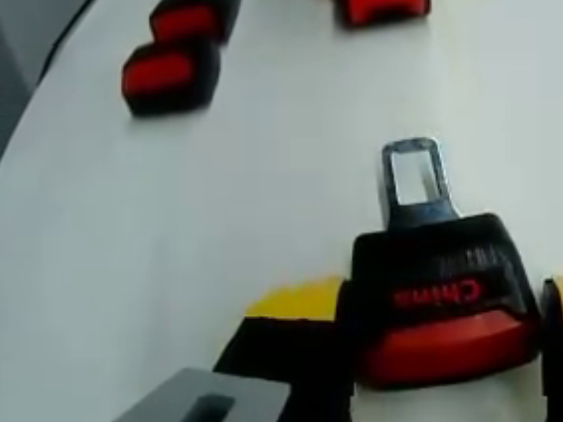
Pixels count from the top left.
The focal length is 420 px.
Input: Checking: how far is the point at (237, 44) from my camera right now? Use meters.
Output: 0.259 m
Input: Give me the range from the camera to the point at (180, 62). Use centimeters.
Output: 21.0 cm
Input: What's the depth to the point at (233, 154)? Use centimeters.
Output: 20.3 cm
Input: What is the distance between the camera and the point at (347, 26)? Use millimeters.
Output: 238 mm
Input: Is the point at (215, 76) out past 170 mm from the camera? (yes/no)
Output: yes
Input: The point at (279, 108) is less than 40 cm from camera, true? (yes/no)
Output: yes
